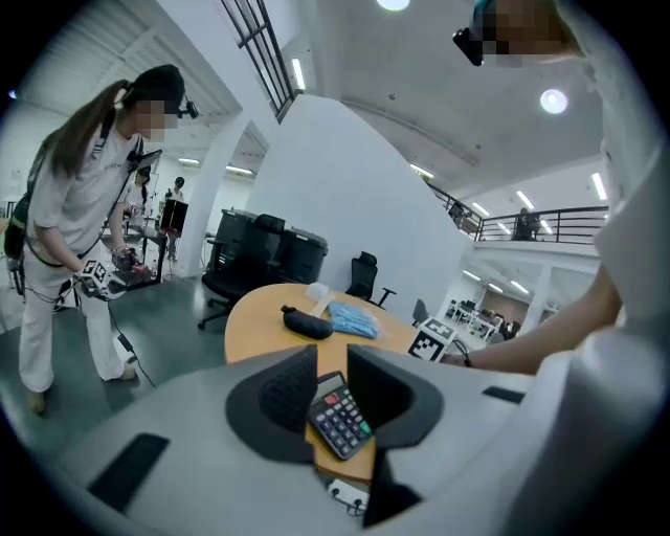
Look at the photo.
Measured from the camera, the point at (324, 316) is 2.1 feet away.
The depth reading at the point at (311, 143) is 7.2 feet.
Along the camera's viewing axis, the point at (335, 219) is 7.8 feet out.
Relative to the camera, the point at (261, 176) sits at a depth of 7.6 feet.
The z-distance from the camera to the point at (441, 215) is 7.8 feet.
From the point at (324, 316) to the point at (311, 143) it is 9.0 feet.
